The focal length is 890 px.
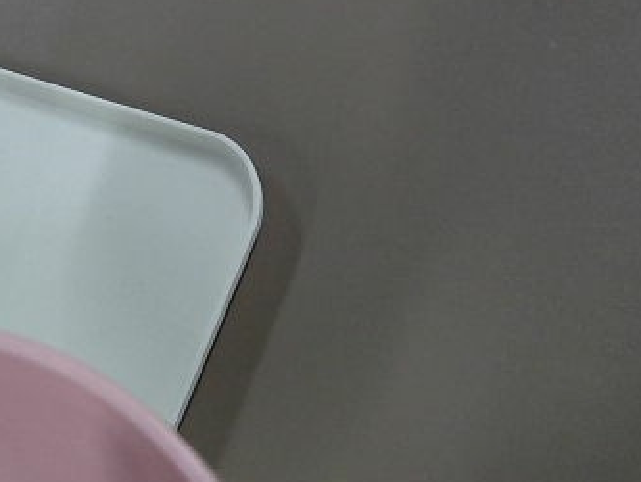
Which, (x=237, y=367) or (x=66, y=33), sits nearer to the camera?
(x=237, y=367)

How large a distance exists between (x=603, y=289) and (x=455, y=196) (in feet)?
0.204

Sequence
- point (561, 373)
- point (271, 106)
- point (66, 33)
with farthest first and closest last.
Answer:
point (66, 33)
point (271, 106)
point (561, 373)

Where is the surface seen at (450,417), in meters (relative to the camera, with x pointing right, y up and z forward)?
(0.046, -0.063, 0.326)

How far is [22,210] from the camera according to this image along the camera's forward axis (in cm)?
39.8

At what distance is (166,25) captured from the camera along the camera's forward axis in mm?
404

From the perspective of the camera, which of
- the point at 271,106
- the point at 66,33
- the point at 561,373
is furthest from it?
the point at 66,33

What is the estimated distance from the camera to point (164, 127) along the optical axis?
1.253ft

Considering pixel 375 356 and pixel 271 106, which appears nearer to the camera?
pixel 375 356

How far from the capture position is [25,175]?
40.3 cm

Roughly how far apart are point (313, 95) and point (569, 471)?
6.88 inches

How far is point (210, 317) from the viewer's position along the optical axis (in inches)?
14.12

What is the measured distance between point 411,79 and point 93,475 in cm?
22.8

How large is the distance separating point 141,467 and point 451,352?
6.89 inches

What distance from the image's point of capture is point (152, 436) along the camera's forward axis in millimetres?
164

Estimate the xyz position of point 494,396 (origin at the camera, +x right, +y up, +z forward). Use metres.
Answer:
(0.061, -0.055, 0.324)

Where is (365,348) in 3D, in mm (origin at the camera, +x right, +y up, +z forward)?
(17, -41, 341)

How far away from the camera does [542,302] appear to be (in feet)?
1.077

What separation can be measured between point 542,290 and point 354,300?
6.9 centimetres

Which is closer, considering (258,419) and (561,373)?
(561,373)

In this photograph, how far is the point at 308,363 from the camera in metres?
0.345

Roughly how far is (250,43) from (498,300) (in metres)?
0.155

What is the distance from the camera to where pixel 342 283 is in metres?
0.350
